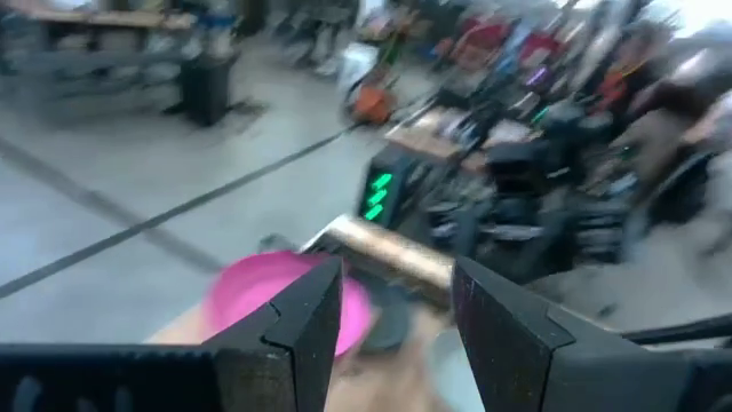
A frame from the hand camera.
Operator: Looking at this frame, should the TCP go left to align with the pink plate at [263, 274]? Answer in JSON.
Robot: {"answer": true}
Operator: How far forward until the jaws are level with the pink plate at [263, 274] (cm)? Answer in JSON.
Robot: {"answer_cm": 34.8}
